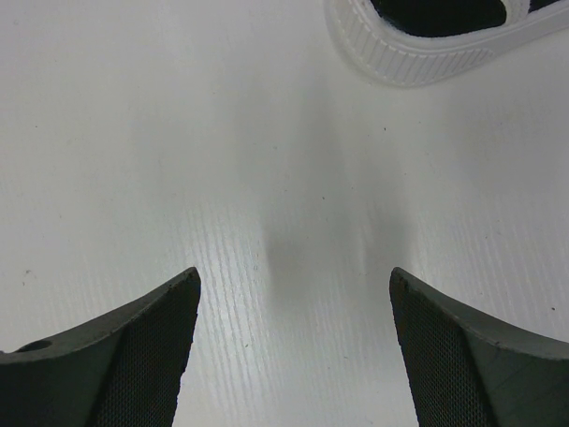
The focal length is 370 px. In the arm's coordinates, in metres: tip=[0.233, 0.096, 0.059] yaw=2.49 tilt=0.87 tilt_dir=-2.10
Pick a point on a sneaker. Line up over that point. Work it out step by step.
Sneaker: pixel (408, 42)
Going straight down, the gripper lands at: (306, 264)
Gap right in the picture ≈ 0.047 m
Gap up in the picture ≈ 0.095 m
Picture right, in the arm's axes = (cos(yaw), sin(yaw)) = (cos(2.49), sin(2.49)) = (-0.795, 0.606)
Picture up, in the arm's axes = (-sin(yaw), cos(yaw)) = (-0.606, -0.795)
Move = gap right * picture right + gap up * picture up = 0.047 * (-0.795, 0.606) + 0.095 * (-0.606, -0.795) = (-0.095, -0.047) m
Goal = tip + move = (0.233, 0.096) + (-0.095, -0.047) = (0.138, 0.049) m
Length of the move = sqrt((-0.095)^2 + (-0.047)^2) = 0.106 m
Lined up to begin with (within 0.02 m)? 0.106 >= 0.02, so no
